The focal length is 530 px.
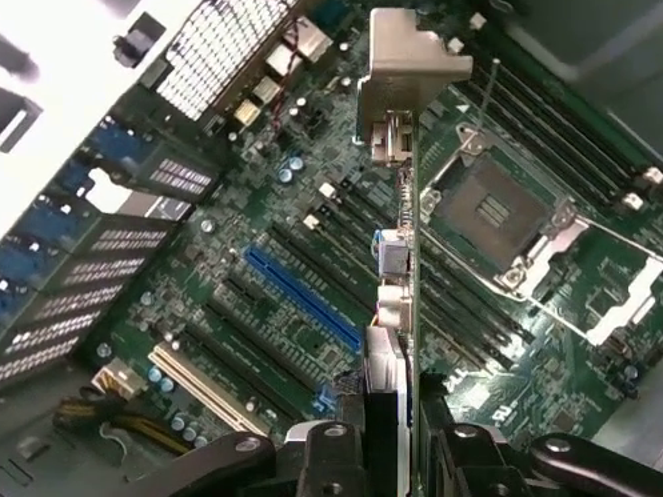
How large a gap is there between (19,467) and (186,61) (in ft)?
0.63

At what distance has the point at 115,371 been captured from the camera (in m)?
0.32

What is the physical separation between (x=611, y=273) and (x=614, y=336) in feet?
0.13

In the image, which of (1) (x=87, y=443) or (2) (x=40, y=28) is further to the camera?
(2) (x=40, y=28)

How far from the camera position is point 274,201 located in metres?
0.33

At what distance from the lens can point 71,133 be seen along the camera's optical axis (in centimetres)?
18.0

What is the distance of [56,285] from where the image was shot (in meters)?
0.24

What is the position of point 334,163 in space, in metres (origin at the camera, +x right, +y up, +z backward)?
(0.002, 0.053, -0.326)

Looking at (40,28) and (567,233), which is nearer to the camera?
(567,233)

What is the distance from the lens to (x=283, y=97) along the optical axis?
1.047 feet

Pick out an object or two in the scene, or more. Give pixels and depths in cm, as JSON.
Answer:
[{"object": "motherboard", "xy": [575, 273], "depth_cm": 32.1}, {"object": "CPU socket", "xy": [503, 213], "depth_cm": 32.2}, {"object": "gpu", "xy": [394, 260], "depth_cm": 15.4}]

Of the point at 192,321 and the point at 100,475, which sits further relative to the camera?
the point at 192,321

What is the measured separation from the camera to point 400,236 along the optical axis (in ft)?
0.51

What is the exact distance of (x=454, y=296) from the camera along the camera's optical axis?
0.32 m

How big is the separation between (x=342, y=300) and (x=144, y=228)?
0.400 ft

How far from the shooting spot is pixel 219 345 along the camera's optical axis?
33.0cm

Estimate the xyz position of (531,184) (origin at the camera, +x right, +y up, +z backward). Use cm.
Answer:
(12.6, 4.0, -32.2)

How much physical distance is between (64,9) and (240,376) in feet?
0.86
